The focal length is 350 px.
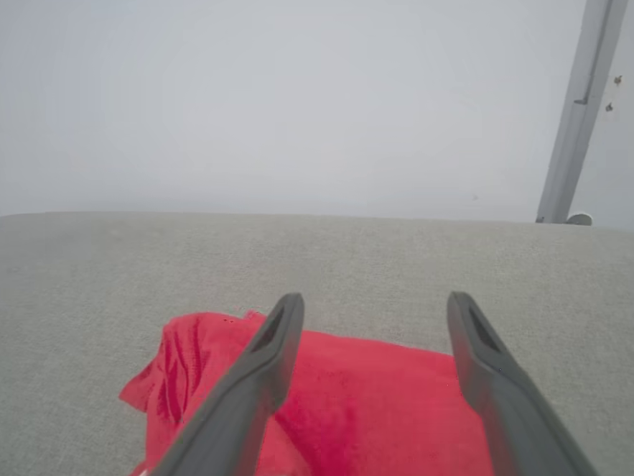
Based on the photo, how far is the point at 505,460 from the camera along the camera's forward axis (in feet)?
0.194

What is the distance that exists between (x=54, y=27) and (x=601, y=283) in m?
0.834

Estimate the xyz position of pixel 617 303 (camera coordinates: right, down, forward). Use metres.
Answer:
(0.256, 0.057, 0.270)

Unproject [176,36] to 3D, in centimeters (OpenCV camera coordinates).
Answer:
(-21.1, -30.5, 56.9)

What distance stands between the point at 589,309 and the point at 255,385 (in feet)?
1.010

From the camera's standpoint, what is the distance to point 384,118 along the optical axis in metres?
0.555

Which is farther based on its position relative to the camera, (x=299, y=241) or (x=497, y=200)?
(x=497, y=200)

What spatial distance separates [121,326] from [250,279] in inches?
4.53

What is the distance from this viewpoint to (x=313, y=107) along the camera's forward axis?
0.578m

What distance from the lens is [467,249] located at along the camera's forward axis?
35.8cm

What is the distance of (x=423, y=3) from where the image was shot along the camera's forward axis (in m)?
0.457

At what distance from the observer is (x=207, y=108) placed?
63.1cm

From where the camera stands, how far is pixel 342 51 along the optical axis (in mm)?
519

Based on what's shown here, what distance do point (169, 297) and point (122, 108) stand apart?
1.539 feet

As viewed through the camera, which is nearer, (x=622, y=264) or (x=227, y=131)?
(x=622, y=264)

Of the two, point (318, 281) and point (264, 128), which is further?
point (264, 128)

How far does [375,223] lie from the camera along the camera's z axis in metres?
0.428

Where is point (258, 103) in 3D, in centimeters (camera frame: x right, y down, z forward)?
(-9.3, -21.9, 60.0)

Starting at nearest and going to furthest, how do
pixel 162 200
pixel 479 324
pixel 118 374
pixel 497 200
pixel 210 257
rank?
pixel 479 324 < pixel 118 374 < pixel 210 257 < pixel 497 200 < pixel 162 200

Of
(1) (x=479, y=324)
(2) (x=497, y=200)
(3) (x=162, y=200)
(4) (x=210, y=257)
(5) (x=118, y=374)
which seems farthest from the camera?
(3) (x=162, y=200)

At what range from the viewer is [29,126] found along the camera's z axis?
0.754 meters

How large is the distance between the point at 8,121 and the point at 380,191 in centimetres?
73.6

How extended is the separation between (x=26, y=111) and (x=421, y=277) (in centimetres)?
80.9
